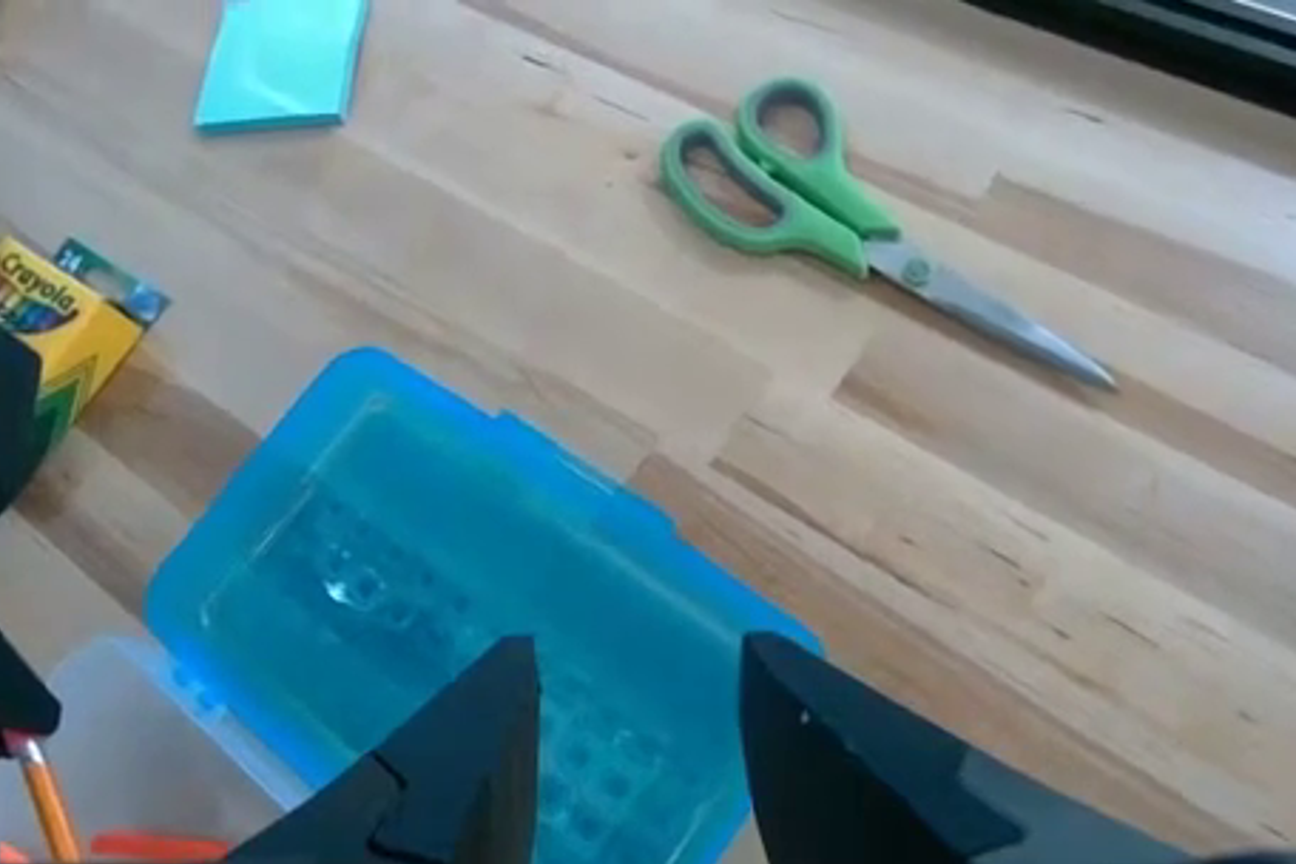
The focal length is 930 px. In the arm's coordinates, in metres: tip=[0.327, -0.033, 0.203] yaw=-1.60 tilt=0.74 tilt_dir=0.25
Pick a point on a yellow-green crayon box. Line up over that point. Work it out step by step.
Yellow-green crayon box: pixel (75, 325)
Going straight down, the gripper lands at: (753, 781)
Error right in the image ≈ -0.271 m
Error up in the image ≈ 0.187 m
Image right, in the arm's axes = (cos(yaw), sin(yaw)) = (cos(-1.60), sin(-1.60)) = (-0.029, -1.000)
Image up, in the arm's axes = (-sin(yaw), cos(yaw)) = (1.000, -0.029)
Move = error right × image right + error up × image up = -0.271 × (-0.029, -1.000) + 0.187 × (1.000, -0.029) = (0.195, 0.266) m
Goal = tip + move = (0.327, -0.033) + (0.195, 0.266) = (0.522, 0.233) m
Distance to move = √(0.195² + 0.266²) = 0.330 m
Lined up already (within 0.02 m)? 0.330 ≥ 0.02, so no
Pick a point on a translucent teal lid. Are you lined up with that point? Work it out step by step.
Translucent teal lid: pixel (410, 535)
Going straight down, the gripper lands at: (753, 781)
Error right in the image ≈ -0.124 m
Error up in the image ≈ 0.092 m
Image right, in the arm's axes = (cos(yaw), sin(yaw)) = (cos(-1.60), sin(-1.60)) = (-0.029, -1.000)
Image up, in the arm's axes = (-sin(yaw), cos(yaw)) = (1.000, -0.029)
Move = error right × image right + error up × image up = -0.124 × (-0.029, -1.000) + 0.092 × (1.000, -0.029) = (0.096, 0.121) m
Goal = tip + move = (0.327, -0.033) + (0.096, 0.121) = (0.423, 0.088) m
Distance to move = √(0.096² + 0.121²) = 0.154 m
Lined up (within 0.02 m)? 0.154 ≥ 0.02, so no
